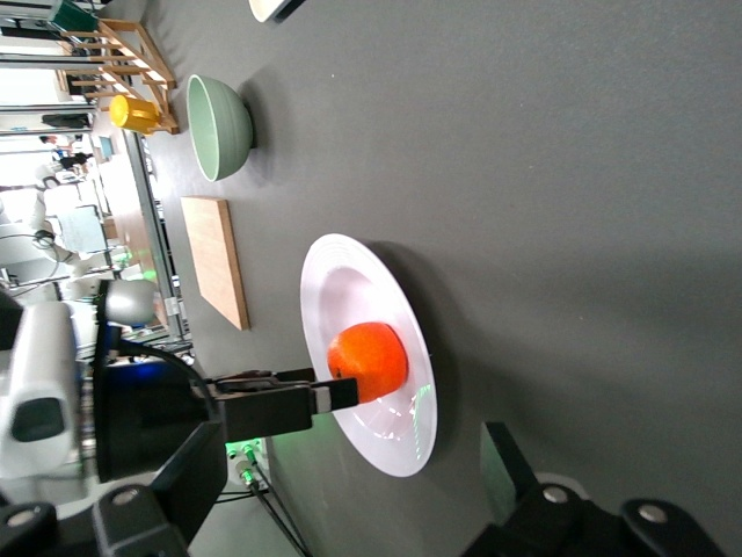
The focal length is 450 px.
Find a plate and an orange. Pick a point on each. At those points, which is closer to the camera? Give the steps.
Plate: pixel (388, 446), depth ≈ 39.7 cm
Orange: pixel (369, 361), depth ≈ 35.6 cm
Comparison: 35.6 < 39.7
Answer: orange
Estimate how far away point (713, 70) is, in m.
0.170
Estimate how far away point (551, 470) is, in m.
0.284
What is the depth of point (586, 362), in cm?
24.6
